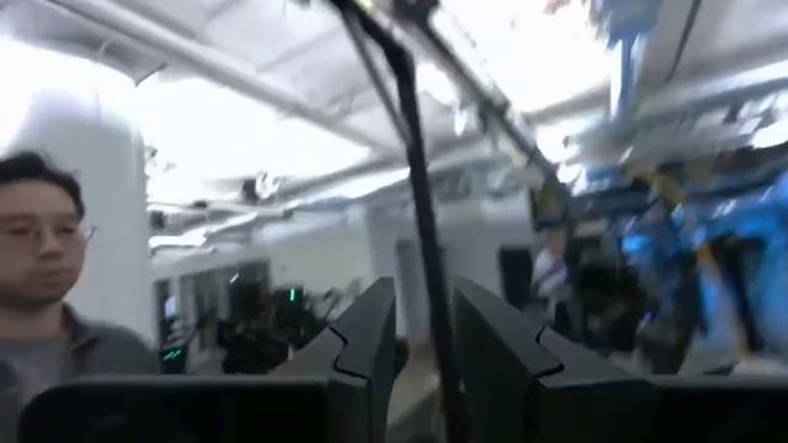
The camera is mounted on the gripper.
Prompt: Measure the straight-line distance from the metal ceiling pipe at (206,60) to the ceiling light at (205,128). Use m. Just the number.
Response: 0.819

